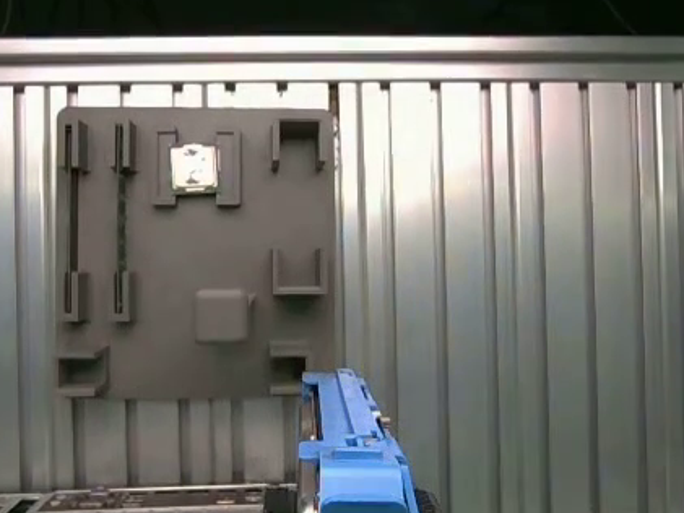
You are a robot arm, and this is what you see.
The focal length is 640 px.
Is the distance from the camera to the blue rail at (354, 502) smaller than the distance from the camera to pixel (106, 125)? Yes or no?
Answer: yes
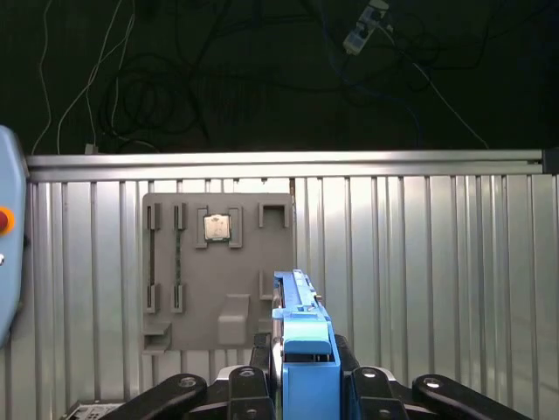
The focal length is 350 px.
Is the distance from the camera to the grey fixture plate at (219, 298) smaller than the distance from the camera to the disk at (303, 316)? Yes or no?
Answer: no
